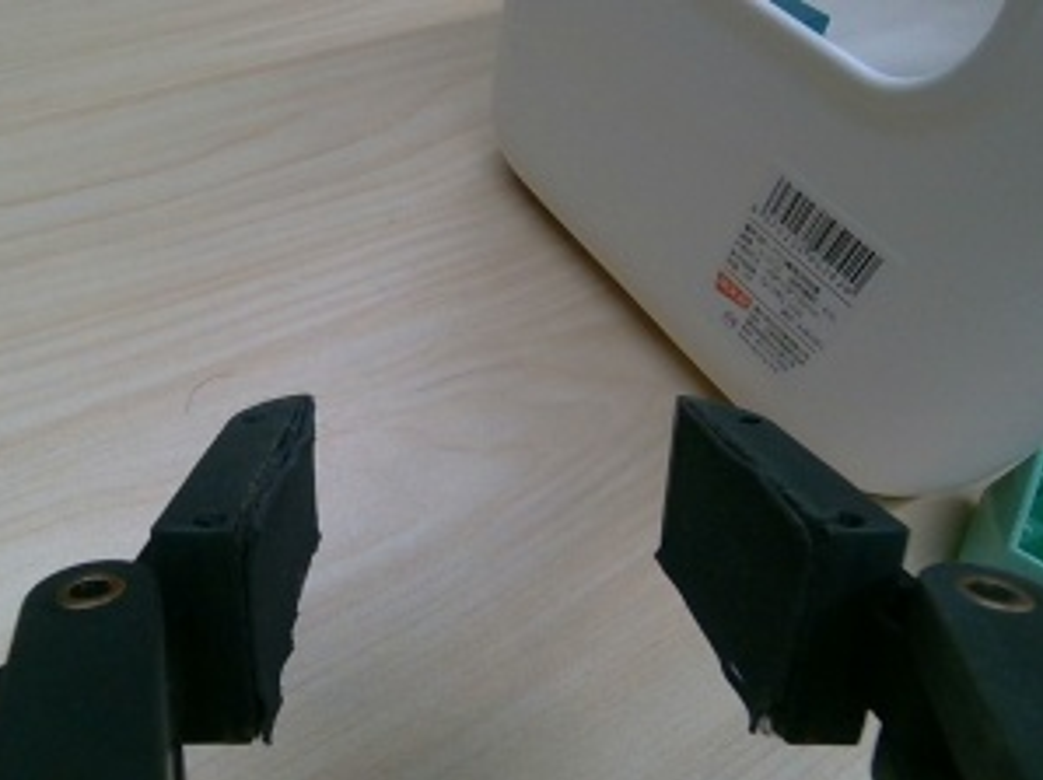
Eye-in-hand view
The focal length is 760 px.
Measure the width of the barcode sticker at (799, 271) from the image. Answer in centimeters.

2.6 centimeters

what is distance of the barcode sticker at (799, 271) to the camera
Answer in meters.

0.143 meters

